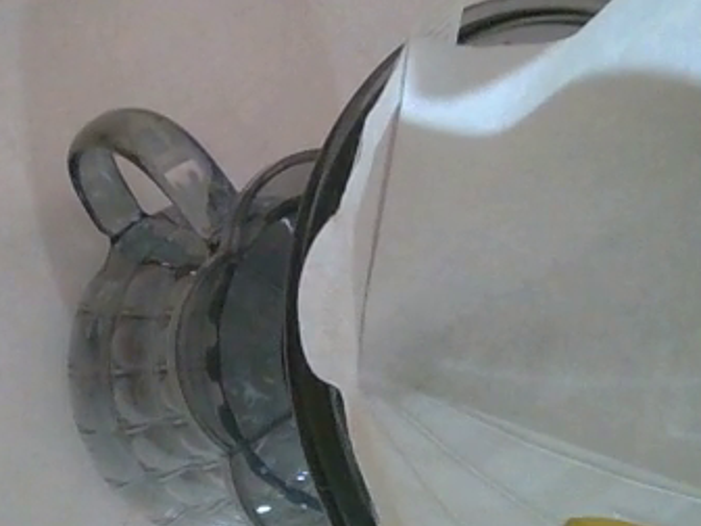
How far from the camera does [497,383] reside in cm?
17.5

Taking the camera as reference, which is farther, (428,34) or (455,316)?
(455,316)

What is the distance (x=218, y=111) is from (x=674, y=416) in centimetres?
18.6

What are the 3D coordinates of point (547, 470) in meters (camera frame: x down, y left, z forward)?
(0.039, -0.037, 0.160)

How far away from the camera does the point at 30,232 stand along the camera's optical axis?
251 mm

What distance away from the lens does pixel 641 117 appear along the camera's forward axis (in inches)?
5.73

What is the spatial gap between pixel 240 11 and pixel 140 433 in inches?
6.39

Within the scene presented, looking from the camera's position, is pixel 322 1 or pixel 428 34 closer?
pixel 428 34

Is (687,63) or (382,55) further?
(382,55)

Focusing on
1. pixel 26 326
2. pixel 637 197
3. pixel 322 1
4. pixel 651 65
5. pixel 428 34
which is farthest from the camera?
pixel 322 1

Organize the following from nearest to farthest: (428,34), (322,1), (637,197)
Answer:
(428,34), (637,197), (322,1)

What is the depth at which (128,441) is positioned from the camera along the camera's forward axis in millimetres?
221

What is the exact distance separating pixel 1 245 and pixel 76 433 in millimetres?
63

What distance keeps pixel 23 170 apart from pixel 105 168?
43 mm

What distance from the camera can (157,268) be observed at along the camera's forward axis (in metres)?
0.218

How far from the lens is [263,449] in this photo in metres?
0.170

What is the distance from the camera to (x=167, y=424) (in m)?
0.201

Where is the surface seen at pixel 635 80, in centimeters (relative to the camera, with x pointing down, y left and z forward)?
(-3.0, -4.6, 13.8)

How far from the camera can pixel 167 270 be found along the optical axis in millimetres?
213

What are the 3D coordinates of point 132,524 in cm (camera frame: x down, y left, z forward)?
(8.2, 6.8, 25.2)

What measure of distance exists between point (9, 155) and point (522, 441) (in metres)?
0.180

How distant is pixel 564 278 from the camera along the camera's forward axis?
0.548 ft

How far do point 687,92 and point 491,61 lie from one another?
4.8cm
